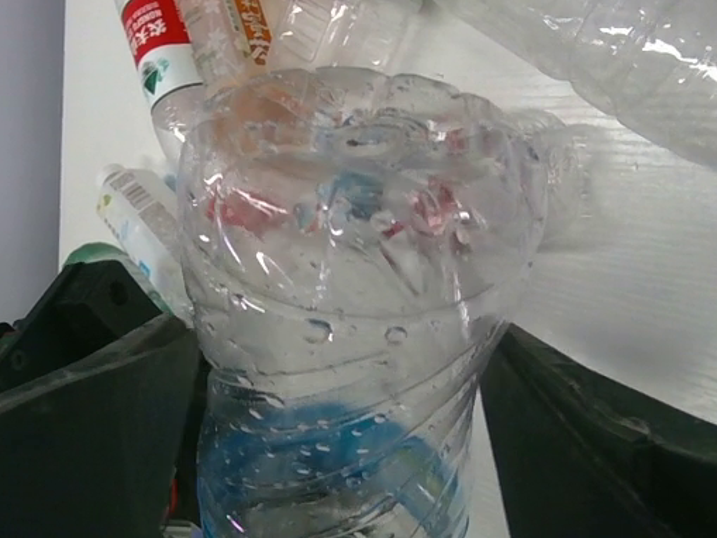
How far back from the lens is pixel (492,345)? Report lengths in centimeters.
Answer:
The depth is 13.7 centimeters.
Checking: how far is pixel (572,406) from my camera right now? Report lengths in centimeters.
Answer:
Around 9.0 centimeters.
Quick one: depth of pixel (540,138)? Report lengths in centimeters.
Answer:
Roughly 31.9 centimeters.
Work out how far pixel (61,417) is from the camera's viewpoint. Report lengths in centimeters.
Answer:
Maybe 8.3 centimeters.
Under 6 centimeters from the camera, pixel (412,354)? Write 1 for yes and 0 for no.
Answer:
0
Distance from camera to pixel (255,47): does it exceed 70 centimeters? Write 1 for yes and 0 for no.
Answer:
0
